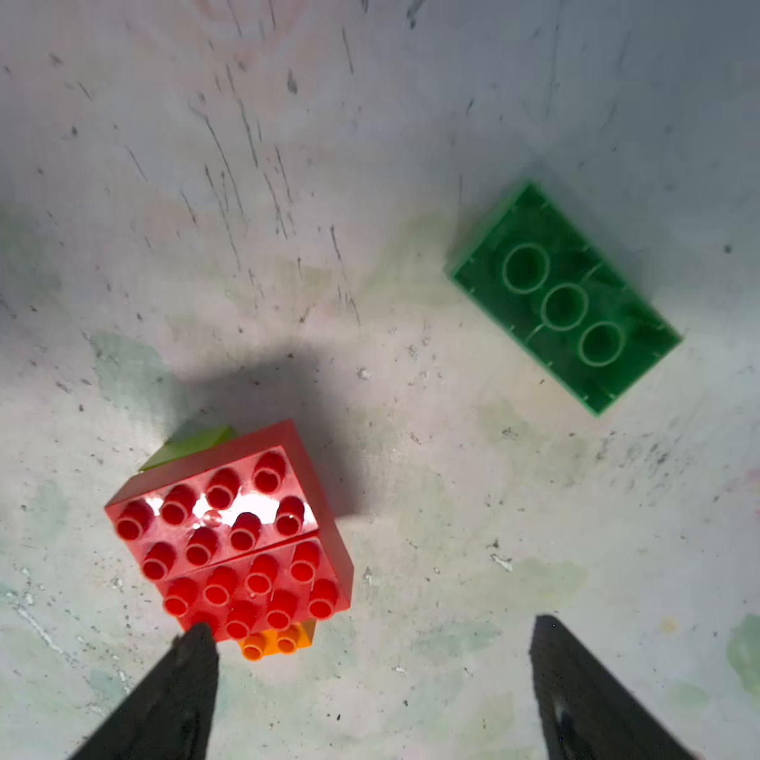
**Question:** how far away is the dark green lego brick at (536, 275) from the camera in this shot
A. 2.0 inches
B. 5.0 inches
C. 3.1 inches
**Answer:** B

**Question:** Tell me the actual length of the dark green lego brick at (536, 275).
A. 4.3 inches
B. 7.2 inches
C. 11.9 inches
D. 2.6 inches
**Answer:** D

